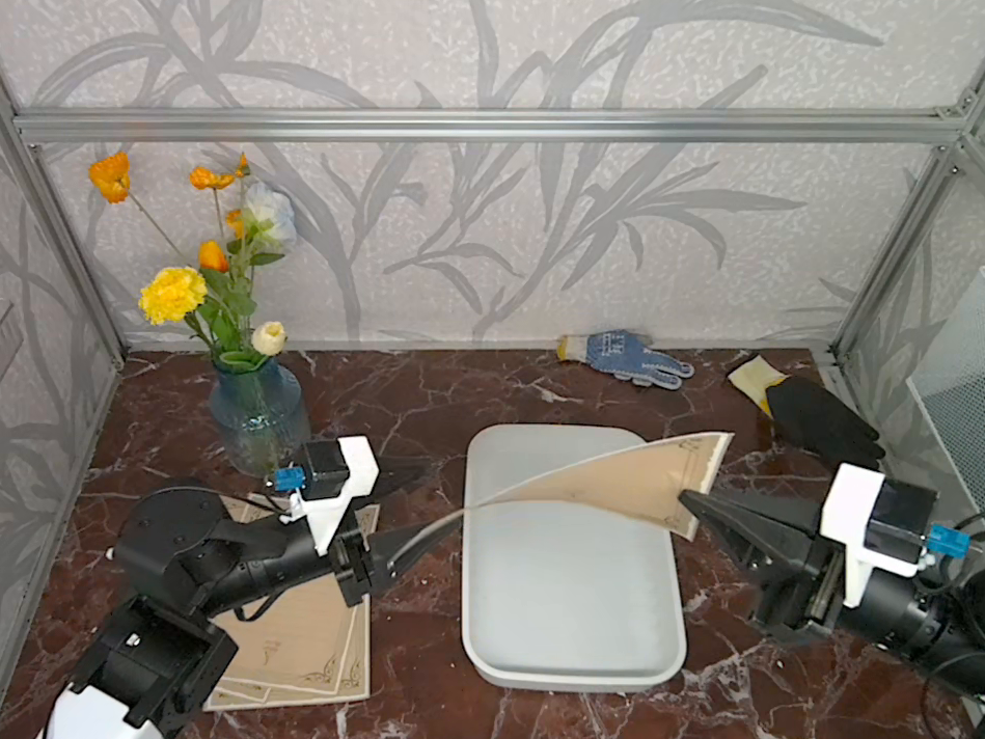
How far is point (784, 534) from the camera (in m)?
0.448
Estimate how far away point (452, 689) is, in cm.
88.9
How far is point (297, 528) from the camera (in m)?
0.541
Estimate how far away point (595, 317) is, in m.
1.237
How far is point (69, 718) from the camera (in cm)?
48.0
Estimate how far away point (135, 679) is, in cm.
49.8
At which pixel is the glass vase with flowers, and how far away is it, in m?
(261, 419), 0.994 m
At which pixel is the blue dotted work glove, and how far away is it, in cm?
(623, 354), 120.6 cm
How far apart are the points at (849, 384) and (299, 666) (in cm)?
96.5
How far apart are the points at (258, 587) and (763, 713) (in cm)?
62.4
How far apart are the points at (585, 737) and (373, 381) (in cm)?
60.0
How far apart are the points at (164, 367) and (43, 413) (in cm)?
20.0
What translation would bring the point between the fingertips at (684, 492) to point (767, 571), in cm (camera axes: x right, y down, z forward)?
4.8, 4.8, -1.3
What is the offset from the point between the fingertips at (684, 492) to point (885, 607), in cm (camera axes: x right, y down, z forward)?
10.0, 6.1, -4.9
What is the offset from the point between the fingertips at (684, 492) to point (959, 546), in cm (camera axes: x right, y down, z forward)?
9.5, 1.4, -11.9
